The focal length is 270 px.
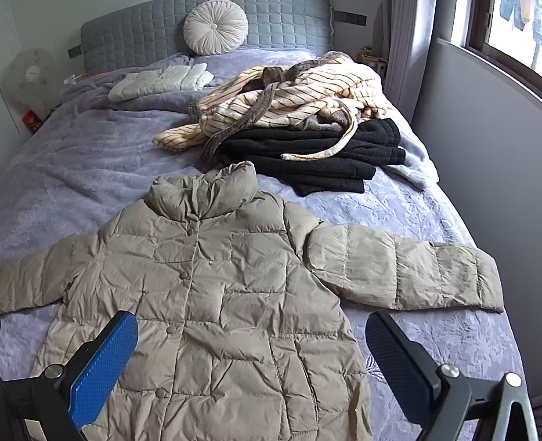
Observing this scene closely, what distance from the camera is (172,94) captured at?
3.489 feet

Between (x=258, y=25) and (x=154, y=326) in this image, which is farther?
(x=258, y=25)

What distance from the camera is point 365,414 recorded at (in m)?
0.291

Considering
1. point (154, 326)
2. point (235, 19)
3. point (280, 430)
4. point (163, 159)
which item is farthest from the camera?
point (235, 19)

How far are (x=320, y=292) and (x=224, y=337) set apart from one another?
0.554 ft

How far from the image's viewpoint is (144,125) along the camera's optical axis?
99.8 centimetres

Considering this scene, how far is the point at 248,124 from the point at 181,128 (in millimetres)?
262

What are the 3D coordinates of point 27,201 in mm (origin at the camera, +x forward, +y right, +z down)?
(696, -892, -89)

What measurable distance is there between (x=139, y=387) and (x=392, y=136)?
35.47 inches

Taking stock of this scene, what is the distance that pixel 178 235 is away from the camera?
0.469 meters

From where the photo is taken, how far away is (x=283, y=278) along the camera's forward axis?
440 mm

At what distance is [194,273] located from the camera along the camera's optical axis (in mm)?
437

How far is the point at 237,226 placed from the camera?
50.9 centimetres

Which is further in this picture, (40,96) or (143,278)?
(40,96)

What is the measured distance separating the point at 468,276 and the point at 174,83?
130.2cm

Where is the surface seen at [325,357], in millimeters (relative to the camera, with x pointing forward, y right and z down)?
(367, 86, 205)

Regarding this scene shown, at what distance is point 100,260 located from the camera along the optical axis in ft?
1.419

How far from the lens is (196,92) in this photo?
1.037 meters

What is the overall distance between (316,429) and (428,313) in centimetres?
29.1

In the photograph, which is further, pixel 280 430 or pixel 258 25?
pixel 258 25

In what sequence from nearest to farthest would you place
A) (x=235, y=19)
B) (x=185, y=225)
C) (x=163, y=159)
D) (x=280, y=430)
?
(x=280, y=430)
(x=185, y=225)
(x=163, y=159)
(x=235, y=19)

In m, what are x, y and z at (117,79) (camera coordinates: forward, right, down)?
(1.237, -0.870, -0.837)

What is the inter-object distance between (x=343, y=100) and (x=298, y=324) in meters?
0.676
